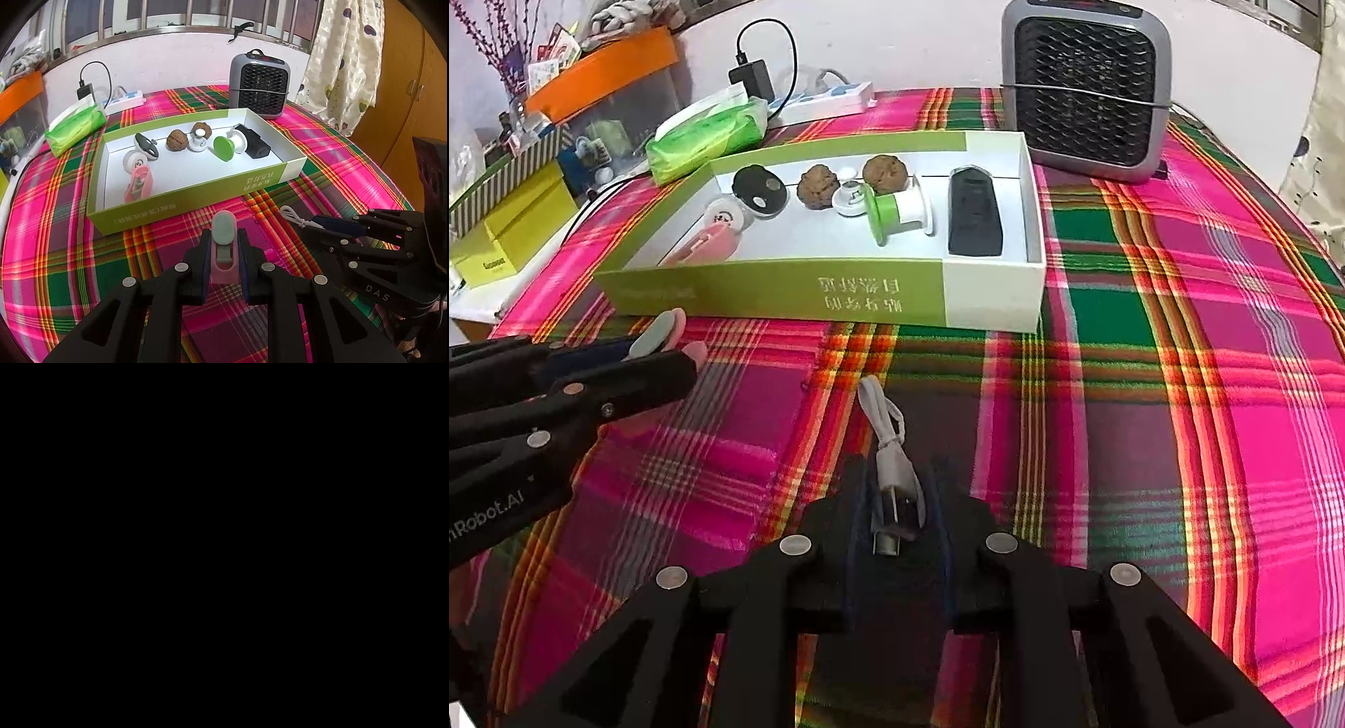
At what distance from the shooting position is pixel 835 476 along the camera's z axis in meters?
0.133

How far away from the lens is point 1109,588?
0.061 metres

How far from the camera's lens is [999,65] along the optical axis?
1.419 feet

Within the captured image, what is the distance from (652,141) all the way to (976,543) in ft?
1.614

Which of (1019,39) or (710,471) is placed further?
(1019,39)

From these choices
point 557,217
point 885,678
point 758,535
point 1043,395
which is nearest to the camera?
point 885,678

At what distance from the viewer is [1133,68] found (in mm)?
167

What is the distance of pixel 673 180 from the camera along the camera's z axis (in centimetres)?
35.7

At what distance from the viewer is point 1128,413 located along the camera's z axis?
131 millimetres

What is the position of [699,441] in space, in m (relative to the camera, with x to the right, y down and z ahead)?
(-0.080, 0.032, 0.149)

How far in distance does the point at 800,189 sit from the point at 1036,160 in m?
0.166

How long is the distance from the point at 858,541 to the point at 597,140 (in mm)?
695

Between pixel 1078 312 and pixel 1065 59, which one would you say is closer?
pixel 1078 312

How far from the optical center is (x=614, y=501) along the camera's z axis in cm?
13.4

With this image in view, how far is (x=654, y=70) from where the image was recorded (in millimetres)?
424

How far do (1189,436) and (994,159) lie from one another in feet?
0.666

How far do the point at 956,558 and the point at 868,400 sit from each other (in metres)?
0.075

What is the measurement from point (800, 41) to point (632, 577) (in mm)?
660

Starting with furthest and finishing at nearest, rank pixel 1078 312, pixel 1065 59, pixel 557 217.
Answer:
pixel 557 217 > pixel 1065 59 > pixel 1078 312

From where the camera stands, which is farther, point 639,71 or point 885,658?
point 639,71

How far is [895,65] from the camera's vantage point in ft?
1.531

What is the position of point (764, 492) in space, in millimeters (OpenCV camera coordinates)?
(-46, 45, 132)

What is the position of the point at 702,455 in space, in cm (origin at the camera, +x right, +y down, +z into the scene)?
(-7.7, 3.6, 14.4)
